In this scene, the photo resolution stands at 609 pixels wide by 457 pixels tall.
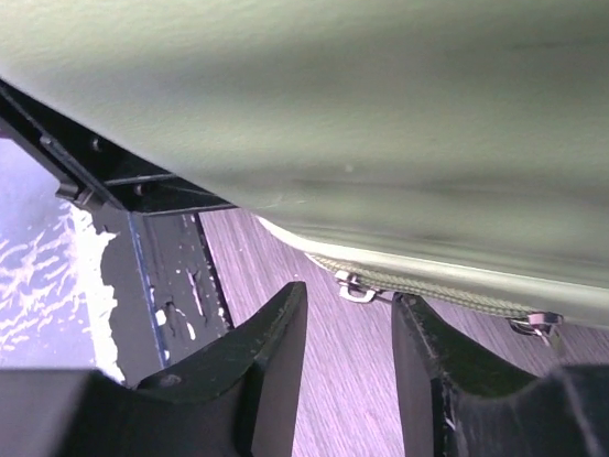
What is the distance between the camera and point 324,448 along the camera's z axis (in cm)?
27.2

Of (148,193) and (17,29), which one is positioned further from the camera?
(148,193)

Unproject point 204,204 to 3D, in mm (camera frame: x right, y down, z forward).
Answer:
(-41, -10, 204)

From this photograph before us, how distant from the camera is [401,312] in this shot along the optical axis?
0.391 ft

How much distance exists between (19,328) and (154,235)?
0.577 feet

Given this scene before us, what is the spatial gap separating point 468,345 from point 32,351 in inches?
17.68

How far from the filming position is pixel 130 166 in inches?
7.70

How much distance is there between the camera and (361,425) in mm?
264

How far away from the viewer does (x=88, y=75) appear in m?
0.073

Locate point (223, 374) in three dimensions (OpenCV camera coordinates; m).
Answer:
(-0.013, 0.024, 0.079)

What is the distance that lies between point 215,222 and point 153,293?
0.245ft

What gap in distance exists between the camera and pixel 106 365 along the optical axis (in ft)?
1.262

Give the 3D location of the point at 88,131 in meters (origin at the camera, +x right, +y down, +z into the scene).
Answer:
(-0.078, -0.035, 0.183)

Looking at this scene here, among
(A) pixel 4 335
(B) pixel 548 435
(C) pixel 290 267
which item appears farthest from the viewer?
(A) pixel 4 335

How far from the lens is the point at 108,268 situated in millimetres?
415

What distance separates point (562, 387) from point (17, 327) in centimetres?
52.0

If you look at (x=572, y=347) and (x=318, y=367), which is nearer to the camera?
(x=572, y=347)

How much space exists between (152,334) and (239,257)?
0.092 meters

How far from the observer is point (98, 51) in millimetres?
68

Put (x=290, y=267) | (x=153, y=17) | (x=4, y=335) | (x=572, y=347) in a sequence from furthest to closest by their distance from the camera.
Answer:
(x=4, y=335), (x=290, y=267), (x=572, y=347), (x=153, y=17)

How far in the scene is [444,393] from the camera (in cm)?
6.4

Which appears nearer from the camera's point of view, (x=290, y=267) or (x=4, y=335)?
(x=290, y=267)

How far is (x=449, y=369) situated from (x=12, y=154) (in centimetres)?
60.1
